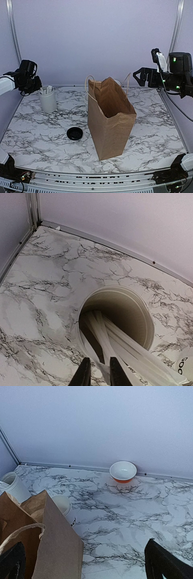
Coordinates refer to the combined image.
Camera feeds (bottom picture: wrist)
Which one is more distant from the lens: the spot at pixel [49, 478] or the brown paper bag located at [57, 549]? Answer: The farther one is the spot at pixel [49, 478].
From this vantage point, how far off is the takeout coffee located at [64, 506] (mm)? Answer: It's about 437 millimetres away.
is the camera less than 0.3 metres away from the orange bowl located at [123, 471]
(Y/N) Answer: N
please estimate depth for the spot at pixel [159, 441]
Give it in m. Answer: That's 0.507 metres.
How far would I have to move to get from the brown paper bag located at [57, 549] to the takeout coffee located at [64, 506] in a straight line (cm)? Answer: approx 21.7 centimetres
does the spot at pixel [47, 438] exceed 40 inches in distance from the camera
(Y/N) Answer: N
